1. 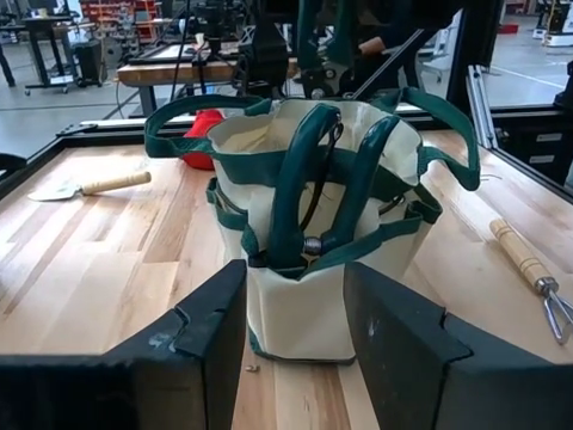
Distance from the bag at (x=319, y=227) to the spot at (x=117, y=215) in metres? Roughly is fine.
0.35 m.
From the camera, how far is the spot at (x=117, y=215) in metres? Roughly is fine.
0.47 m.
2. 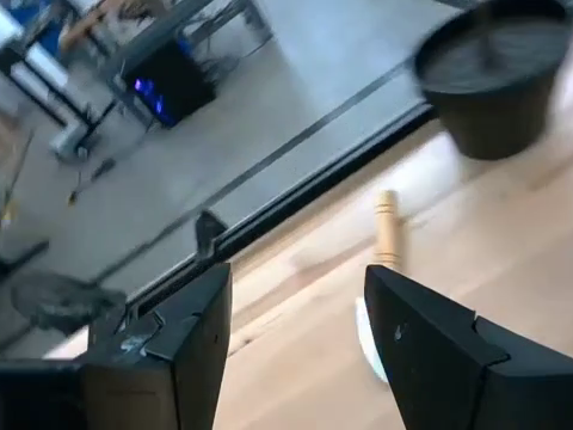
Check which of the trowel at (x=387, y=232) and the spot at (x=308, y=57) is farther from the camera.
The spot at (x=308, y=57).
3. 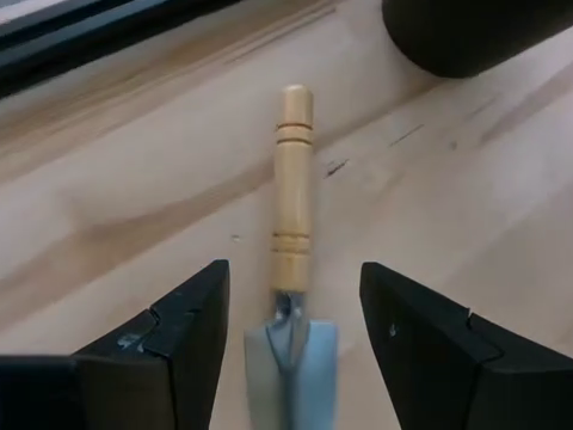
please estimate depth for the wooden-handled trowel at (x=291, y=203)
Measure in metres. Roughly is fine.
0.19 m.
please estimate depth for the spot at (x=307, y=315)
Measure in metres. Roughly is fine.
0.19 m.
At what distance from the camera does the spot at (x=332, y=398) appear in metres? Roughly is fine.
0.18 m.
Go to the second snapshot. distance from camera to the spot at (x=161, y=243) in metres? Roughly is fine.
2.08 m.
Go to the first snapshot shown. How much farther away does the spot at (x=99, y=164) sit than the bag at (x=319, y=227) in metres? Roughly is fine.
0.41 m.
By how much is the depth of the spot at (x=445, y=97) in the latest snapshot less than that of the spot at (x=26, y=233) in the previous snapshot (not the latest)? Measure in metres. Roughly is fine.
2.66 m.
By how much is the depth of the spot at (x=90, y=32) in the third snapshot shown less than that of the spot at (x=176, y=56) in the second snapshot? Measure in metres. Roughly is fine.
2.32 m.
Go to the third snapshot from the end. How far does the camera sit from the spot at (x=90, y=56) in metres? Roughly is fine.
4.51 m.
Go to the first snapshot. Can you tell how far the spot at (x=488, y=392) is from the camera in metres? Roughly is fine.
0.05 m.
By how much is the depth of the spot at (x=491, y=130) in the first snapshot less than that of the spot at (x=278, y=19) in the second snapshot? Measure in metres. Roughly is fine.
2.45 m.
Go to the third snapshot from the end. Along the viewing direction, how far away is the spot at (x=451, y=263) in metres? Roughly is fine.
0.38 m.
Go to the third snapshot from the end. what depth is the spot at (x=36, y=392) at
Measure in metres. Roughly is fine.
0.03 m.
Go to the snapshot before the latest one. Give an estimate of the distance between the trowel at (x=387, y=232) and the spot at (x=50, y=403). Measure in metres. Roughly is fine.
0.37 m.
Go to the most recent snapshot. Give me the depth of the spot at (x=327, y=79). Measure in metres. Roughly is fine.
0.23 m.
